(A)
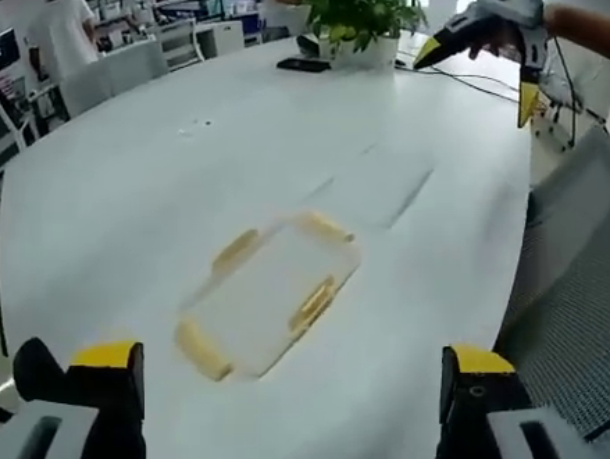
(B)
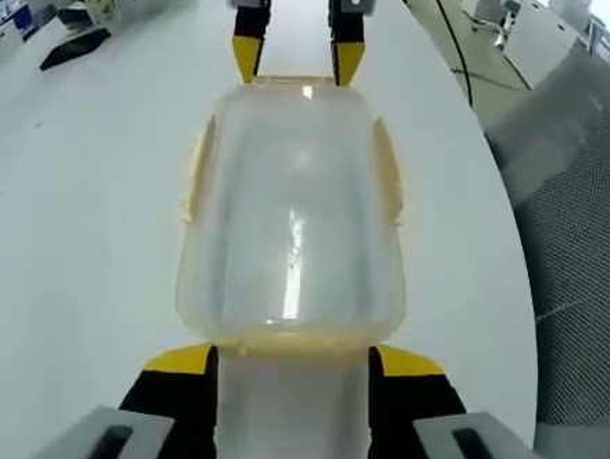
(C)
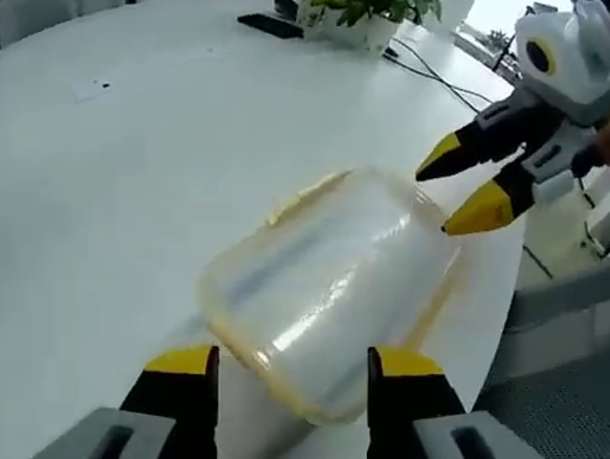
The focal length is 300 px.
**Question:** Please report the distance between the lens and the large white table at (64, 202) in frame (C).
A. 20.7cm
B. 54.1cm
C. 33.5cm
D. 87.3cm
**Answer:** A

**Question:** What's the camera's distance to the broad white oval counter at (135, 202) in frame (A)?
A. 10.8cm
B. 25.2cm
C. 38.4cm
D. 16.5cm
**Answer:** C

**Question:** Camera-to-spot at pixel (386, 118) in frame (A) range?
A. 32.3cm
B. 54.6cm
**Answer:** B

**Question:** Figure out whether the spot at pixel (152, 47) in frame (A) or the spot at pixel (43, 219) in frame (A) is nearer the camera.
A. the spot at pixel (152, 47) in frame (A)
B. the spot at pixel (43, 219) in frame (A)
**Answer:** B

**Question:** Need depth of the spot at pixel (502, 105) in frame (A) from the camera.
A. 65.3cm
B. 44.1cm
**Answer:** A

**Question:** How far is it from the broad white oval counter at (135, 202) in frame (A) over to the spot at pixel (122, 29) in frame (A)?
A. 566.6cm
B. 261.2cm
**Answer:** A

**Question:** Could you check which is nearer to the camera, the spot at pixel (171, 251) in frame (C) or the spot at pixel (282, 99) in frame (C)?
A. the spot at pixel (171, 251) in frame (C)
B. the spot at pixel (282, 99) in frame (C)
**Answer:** A

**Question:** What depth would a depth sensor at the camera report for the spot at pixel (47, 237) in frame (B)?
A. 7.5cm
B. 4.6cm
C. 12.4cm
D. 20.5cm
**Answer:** D

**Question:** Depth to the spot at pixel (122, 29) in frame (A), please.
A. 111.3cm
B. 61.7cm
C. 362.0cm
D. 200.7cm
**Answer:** C

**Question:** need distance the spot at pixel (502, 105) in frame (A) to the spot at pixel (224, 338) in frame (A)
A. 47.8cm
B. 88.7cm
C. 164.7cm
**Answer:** B

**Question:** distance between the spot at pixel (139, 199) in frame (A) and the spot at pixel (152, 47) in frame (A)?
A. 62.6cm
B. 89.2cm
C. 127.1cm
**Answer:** B

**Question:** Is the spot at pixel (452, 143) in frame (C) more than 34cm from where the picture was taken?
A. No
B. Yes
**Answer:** A

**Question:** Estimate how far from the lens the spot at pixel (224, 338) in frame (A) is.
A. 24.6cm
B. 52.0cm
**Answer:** A

